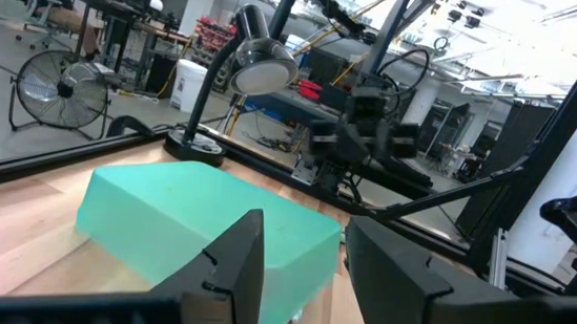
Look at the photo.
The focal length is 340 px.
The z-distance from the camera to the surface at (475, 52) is 4.56 metres.
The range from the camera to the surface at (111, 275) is 0.31 metres.
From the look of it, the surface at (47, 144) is 2.21 metres from the camera.
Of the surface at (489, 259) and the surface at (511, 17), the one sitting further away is the surface at (511, 17).
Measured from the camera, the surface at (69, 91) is 2.53 metres away.
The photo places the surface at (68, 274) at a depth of 0.29 metres.
